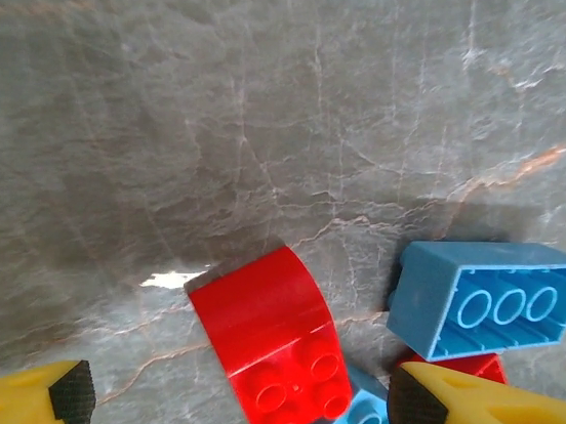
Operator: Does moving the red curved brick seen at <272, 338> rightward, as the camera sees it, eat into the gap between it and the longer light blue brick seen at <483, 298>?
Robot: yes
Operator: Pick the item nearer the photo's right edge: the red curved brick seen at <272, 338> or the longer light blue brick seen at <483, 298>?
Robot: the longer light blue brick
